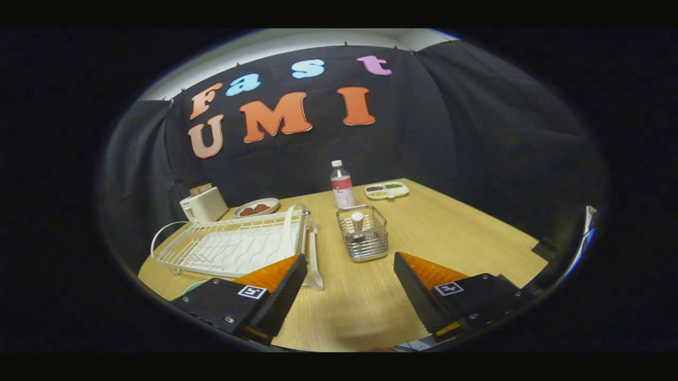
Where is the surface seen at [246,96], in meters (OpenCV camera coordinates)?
(-0.413, -0.561, 0.530)

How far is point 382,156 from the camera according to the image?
71.5cm

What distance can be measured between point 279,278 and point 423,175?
3.017 ft

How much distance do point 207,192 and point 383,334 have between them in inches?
29.33

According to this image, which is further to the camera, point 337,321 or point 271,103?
point 271,103

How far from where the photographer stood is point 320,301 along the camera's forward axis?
194 millimetres

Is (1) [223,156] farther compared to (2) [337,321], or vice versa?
(1) [223,156]

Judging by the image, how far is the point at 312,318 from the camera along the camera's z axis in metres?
0.168

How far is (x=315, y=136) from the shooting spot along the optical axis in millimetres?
654

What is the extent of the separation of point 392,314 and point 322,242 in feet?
0.720

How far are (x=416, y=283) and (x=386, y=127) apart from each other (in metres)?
0.780

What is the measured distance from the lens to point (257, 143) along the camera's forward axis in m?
0.631

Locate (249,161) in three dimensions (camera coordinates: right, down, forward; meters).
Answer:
(-0.396, -0.235, 0.659)

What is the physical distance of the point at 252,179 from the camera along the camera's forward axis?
2.272ft

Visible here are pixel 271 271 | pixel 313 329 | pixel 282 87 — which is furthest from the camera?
pixel 282 87

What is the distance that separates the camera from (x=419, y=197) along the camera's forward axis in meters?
0.480

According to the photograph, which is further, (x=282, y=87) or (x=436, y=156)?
(x=436, y=156)

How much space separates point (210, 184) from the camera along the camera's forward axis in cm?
56.1

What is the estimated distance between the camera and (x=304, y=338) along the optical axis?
14.1 centimetres

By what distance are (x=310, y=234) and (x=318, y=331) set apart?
0.233 m

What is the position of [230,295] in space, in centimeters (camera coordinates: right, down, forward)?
(-5.8, 5.1, 6.5)

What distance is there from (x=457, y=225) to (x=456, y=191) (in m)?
0.739

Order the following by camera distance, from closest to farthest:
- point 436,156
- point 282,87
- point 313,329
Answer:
point 313,329 < point 282,87 < point 436,156
